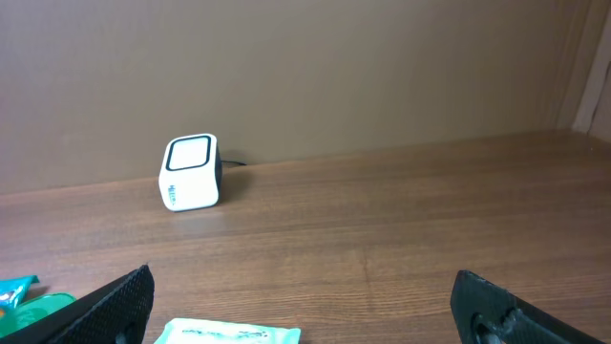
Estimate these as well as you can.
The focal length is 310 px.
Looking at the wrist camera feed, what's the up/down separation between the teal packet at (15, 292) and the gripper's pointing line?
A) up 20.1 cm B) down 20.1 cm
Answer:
B
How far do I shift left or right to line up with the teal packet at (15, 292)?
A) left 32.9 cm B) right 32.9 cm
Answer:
A
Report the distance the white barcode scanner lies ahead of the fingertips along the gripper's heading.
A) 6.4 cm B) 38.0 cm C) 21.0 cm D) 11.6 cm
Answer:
B
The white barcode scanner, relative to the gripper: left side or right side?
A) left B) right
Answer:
A
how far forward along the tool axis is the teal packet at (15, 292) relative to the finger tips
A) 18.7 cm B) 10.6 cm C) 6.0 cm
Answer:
A
